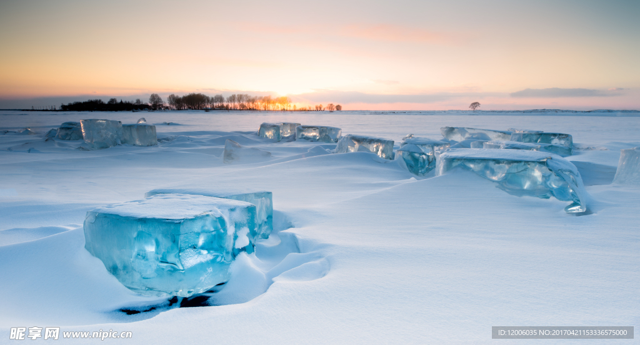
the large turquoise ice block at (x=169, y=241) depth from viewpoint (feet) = 6.5
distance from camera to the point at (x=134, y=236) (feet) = 6.6
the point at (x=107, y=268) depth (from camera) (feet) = 6.9
